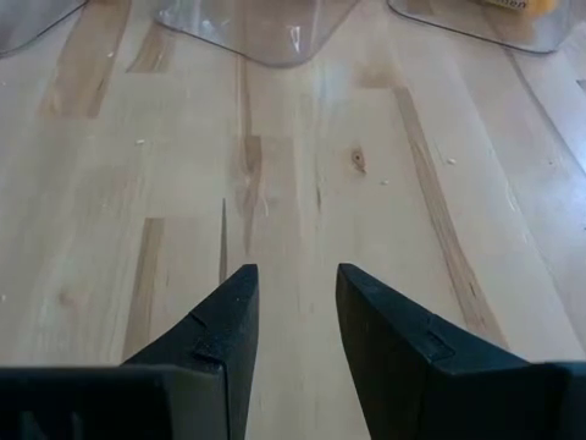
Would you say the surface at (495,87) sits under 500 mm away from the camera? yes
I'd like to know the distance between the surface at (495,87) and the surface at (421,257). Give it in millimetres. 169 mm
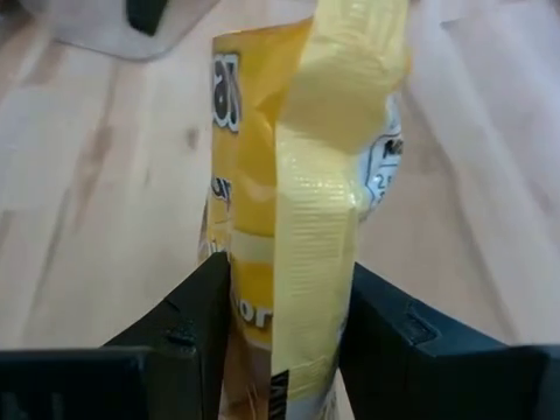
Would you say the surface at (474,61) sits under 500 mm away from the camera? yes
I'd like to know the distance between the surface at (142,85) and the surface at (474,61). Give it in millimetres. 240 mm
